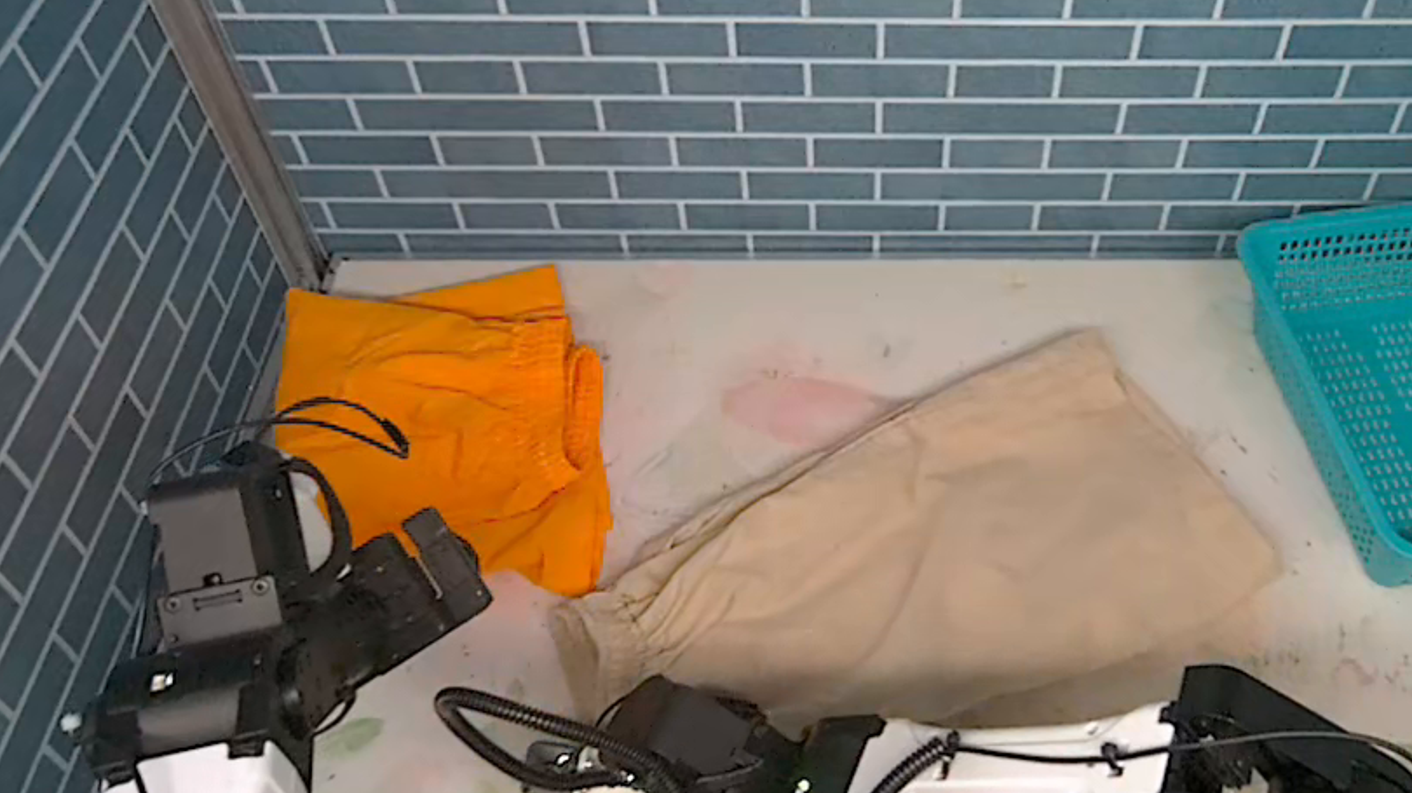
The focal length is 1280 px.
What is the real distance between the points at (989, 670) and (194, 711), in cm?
54.8
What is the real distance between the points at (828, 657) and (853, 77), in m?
0.504
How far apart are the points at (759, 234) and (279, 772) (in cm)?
82.3
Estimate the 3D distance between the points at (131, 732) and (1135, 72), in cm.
90.0
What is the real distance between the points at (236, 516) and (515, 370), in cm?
51.7
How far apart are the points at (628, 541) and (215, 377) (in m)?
0.416
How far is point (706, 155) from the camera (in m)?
1.197
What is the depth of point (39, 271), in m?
0.884
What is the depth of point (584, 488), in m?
1.048
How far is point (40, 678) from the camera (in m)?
0.879
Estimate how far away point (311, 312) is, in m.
1.137
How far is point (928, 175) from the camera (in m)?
1.212
